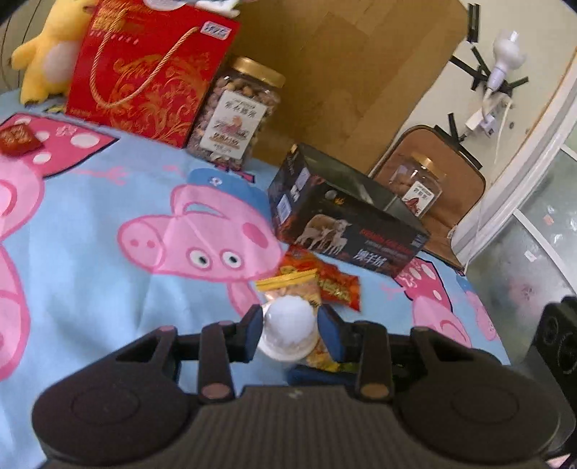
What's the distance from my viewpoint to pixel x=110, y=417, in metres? approx. 0.042 metres
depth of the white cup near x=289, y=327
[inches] approx. 5.7 inches
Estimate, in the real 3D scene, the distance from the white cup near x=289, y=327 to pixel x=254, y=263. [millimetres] approx. 109 millimetres
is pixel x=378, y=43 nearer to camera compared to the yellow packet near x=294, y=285 no
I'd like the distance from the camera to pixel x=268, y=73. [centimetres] approx. 29.6 centimetres
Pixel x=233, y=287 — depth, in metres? approx. 0.212 metres
